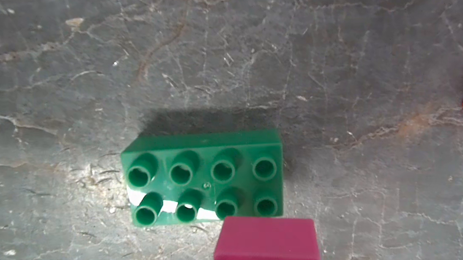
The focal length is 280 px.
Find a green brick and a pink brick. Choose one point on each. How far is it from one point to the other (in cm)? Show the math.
Green brick: pixel (202, 176), depth ≈ 11.5 cm
Pink brick: pixel (267, 250), depth ≈ 8.3 cm
Gap in the image plane ≈ 3.0 cm
Depth gap = 11.5 − 8.3 = 3.2 cm
Distance = √(gap in the image plane² + depth gap²) = √(3.0² + 3.2²) = 4.4 cm
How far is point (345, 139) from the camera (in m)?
0.134
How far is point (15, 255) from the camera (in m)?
0.144
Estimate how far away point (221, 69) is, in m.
0.122
